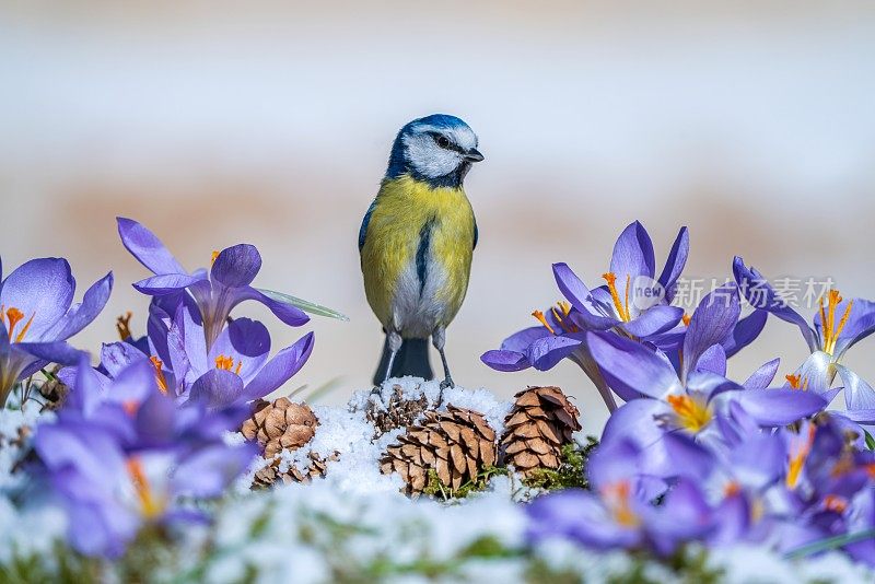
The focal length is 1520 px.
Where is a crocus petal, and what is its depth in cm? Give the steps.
Pixel: (710, 324)
Edges: (681, 377), (734, 284)
Apparent size = sqrt((734 - 681)**2 + (377 - 284)**2) = 107 px
Real size ~ 2.9 cm
Distance = focal length * real size / apparent size = 1520 * 2.9 / 107 = 41.2 cm
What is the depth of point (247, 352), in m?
0.454
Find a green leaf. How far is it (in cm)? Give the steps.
Pixel: (303, 304)
Edges: (256, 289), (348, 319)
Apparent size = sqrt((348 - 256)**2 + (319 - 289)**2) = 97 px
Real size ~ 2.9 cm
Distance = focal length * real size / apparent size = 1520 * 2.9 / 97 = 45.4 cm
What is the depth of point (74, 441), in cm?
32.8
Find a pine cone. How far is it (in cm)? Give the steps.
Pixel: (442, 450)
Edges: (381, 469), (494, 433)
Apparent size = sqrt((494 - 381)**2 + (469 - 433)**2) = 119 px
Real size ~ 3.4 cm
Distance = focal length * real size / apparent size = 1520 * 3.4 / 119 = 43.4 cm
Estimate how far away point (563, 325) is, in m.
0.452
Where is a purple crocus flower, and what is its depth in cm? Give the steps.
Pixel: (692, 378)
Edges: (598, 365), (824, 400)
Apparent size = sqrt((824 - 598)**2 + (400 - 365)**2) = 229 px
Real size ~ 5.9 cm
Distance = focal length * real size / apparent size = 1520 * 5.9 / 229 = 39.2 cm
